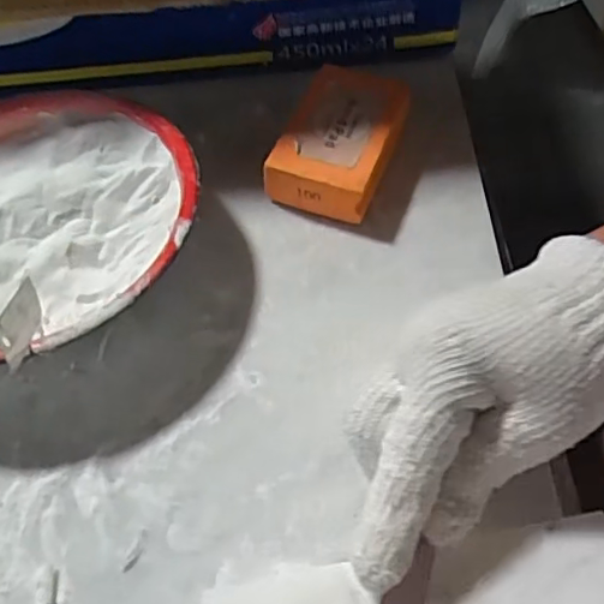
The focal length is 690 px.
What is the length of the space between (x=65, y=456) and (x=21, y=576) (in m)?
0.049

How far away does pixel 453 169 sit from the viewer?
406mm

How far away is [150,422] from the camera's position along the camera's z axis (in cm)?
33.4

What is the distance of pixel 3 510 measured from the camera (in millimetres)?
319

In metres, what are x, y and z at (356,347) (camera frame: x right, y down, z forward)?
(0.027, 0.022, 0.346)

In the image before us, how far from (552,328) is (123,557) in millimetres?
196

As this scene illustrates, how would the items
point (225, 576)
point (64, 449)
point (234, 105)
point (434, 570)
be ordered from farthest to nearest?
point (234, 105) → point (64, 449) → point (225, 576) → point (434, 570)

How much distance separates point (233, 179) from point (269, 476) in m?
0.181

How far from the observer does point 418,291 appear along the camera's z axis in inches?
14.10

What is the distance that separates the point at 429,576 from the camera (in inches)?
10.24

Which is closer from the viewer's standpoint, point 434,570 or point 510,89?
point 434,570

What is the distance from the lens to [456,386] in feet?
0.797

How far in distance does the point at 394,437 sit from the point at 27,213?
0.746 feet

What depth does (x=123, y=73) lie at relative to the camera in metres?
0.452

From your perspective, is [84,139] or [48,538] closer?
[48,538]

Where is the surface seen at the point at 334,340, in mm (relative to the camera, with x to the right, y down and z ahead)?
(17, 18, 350)

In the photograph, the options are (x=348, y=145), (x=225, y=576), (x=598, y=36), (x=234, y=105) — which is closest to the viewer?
(x=225, y=576)

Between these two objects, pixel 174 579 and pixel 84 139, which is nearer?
pixel 174 579

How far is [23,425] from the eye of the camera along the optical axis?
33.9 centimetres

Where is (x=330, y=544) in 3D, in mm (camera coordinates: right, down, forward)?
(13, 98, 298)

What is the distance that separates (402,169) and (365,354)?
13.2cm

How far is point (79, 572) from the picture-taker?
11.91 inches

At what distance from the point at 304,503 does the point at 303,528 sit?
0.010m
